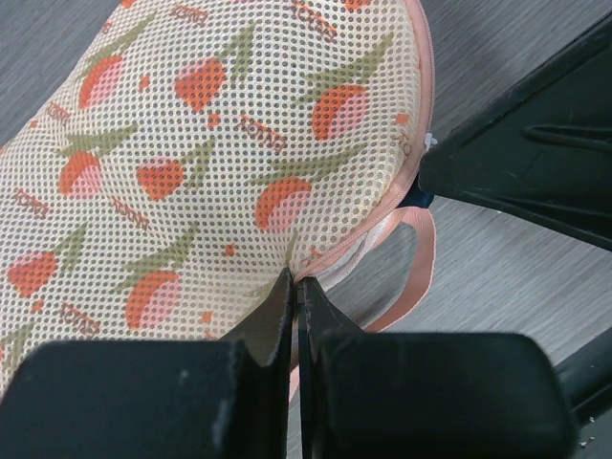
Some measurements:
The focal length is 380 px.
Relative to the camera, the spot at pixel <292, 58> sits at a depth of 0.149 m.
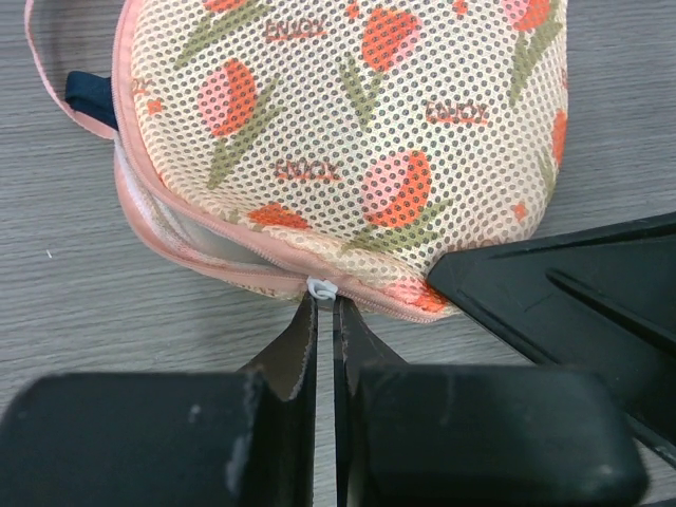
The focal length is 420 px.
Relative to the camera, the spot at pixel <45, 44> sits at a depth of 0.193 m.
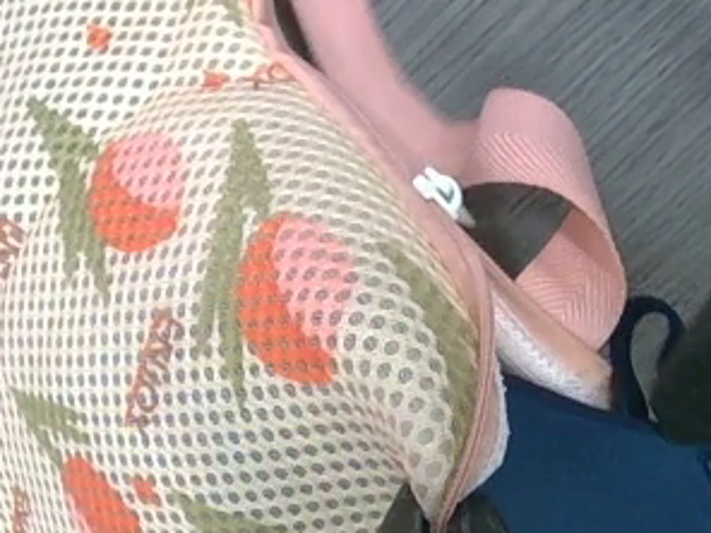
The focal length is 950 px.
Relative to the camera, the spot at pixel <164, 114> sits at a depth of 0.193 m.
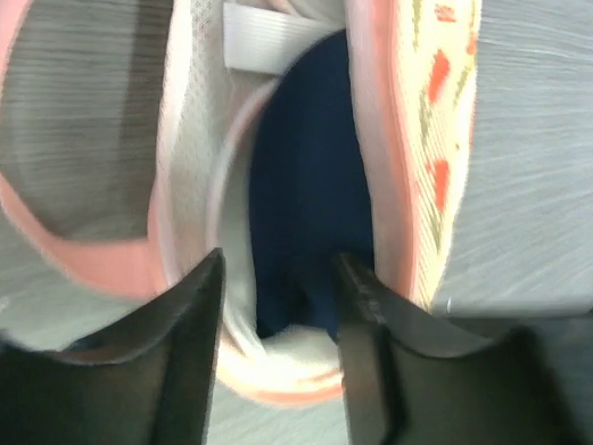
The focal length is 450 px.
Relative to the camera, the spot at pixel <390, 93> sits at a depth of 0.140 m.
